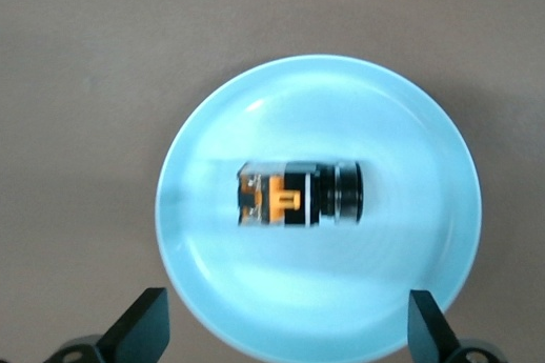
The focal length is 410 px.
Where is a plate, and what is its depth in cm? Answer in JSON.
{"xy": [416, 155], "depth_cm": 23.5}
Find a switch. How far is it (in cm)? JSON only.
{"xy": [298, 194], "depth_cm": 21.3}
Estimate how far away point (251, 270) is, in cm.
25.0
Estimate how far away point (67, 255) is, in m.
0.26
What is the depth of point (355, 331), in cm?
25.5
